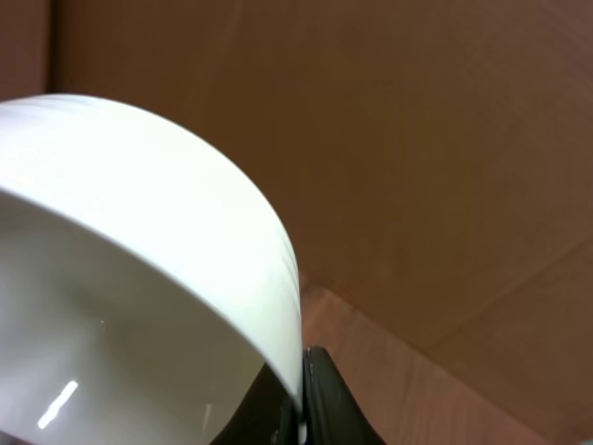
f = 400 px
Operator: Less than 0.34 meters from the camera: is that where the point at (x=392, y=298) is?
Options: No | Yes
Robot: No
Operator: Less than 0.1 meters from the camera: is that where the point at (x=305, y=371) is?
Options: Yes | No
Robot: Yes
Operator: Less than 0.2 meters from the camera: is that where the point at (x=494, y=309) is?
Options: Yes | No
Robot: No
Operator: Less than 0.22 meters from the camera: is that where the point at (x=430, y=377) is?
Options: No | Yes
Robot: No
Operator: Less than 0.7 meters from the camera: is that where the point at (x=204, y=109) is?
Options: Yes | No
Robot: Yes
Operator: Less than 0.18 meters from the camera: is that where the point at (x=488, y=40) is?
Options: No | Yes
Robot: No
